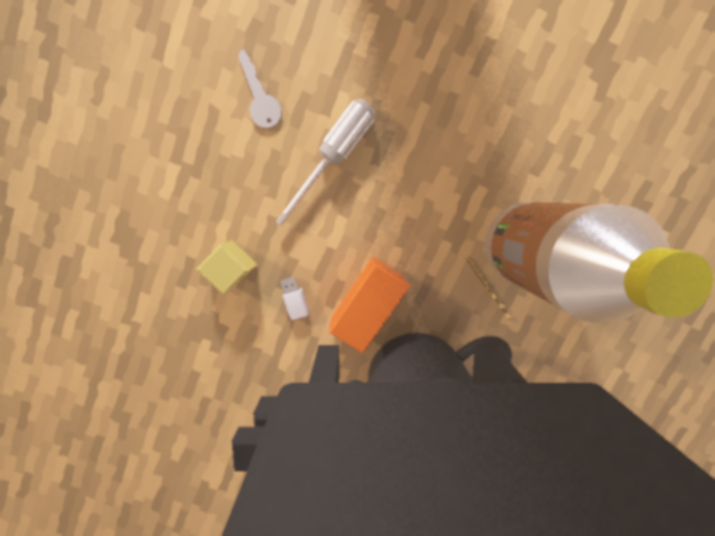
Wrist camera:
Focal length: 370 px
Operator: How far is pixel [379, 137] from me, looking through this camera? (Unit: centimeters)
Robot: about 29.2 cm
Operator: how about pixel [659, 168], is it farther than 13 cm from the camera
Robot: yes
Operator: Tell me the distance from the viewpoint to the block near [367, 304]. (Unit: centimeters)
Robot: about 27.8 cm
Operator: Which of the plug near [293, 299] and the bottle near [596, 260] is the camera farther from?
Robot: the plug
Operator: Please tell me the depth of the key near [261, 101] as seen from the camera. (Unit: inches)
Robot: about 11.1 in
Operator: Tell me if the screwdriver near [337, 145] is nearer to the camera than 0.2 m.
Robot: no
